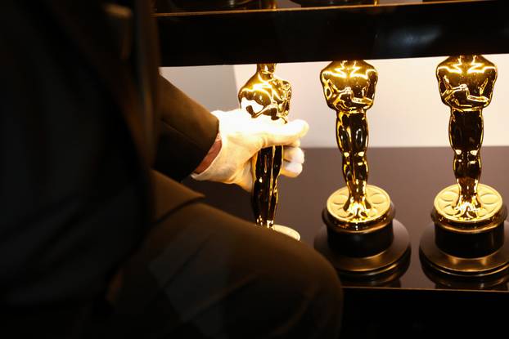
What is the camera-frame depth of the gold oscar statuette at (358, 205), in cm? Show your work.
Edges: (363, 61), (362, 281)
Actual span parallel to the image plane ≈ 29.2 cm
Apparent span = √((363 − 362)² + (281 − 61)²) = 220 px
Focal length ≈ 1230 px
Depth = focal length × actual span / apparent span = 1230 × 29.2 / 220 = 163.3 cm
